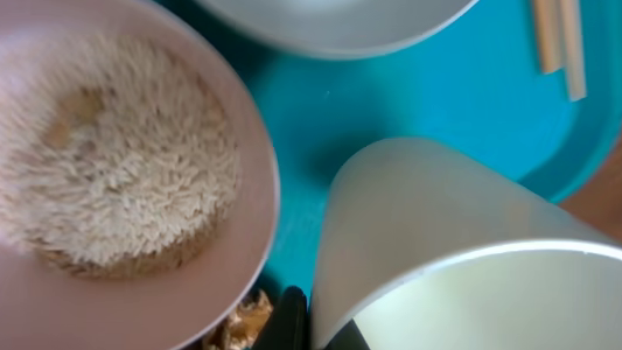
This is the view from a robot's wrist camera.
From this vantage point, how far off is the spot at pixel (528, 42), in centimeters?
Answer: ~17.3 cm
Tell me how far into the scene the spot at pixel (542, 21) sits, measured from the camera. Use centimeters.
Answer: ~16.7 cm
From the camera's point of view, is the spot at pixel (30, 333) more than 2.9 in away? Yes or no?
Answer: yes
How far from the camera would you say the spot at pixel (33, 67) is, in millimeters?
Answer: ~119 mm
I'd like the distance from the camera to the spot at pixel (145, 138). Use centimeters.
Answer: ~12.7 cm
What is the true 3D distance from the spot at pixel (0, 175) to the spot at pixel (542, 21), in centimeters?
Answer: ~22.3 cm
